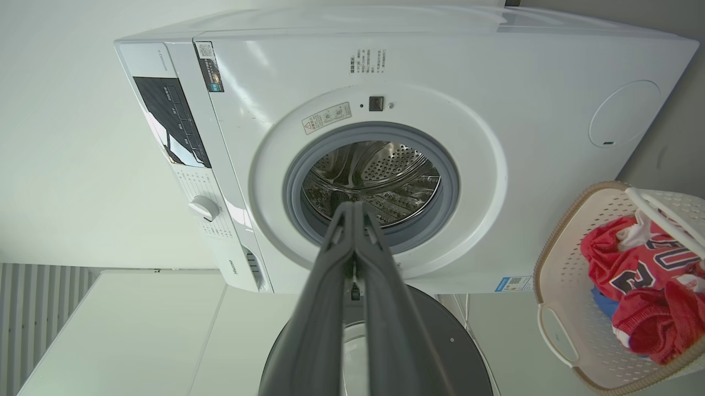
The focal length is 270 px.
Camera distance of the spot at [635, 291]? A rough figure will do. About 37 cm from the camera.
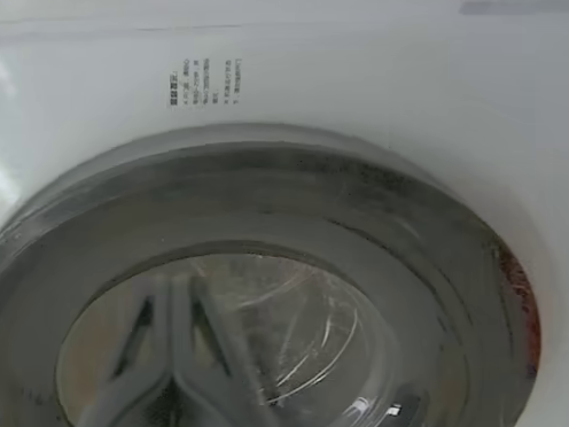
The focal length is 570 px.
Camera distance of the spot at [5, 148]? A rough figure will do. About 37 cm from the camera.
